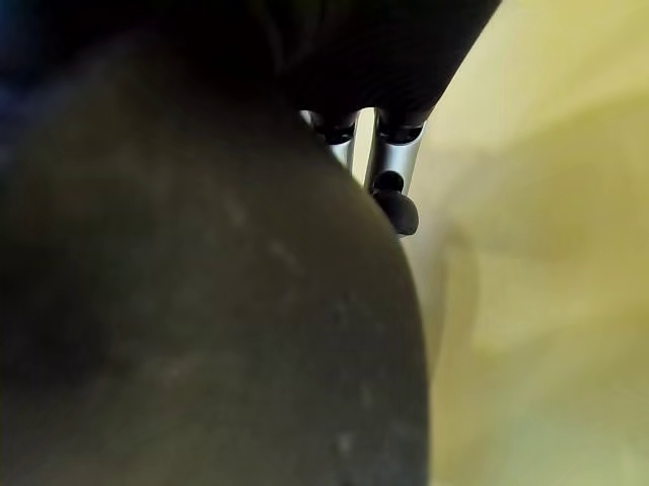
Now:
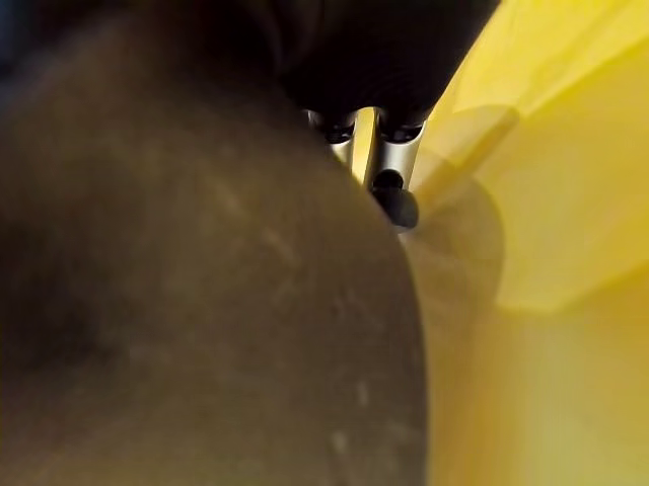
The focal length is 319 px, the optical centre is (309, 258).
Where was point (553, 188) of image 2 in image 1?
out of view
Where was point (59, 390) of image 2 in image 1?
on the gripper
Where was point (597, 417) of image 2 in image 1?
out of view
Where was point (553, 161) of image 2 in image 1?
out of view
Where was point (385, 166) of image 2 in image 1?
on the gripper
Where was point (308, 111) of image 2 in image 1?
on the gripper
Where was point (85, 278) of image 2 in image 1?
on the gripper
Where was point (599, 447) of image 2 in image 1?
out of view
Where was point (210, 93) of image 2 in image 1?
moved
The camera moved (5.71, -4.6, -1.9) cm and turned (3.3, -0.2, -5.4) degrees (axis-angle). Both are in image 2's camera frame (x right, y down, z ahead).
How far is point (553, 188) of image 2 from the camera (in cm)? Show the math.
Match in image 1: out of view, so can't triangulate
Estimated depth ≈ 16.4 cm
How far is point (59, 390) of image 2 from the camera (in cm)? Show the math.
Match in image 1: it moves with the camera, so can't triangulate
Estimated depth ≈ 3.6 cm
